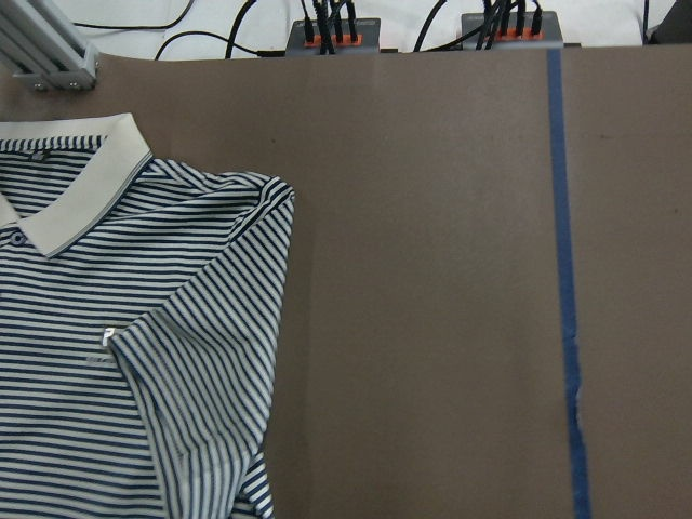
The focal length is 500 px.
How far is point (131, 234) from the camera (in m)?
0.383
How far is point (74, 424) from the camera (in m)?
0.348
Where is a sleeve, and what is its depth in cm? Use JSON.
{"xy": [196, 359], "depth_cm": 35.1}
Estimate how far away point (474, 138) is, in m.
0.377
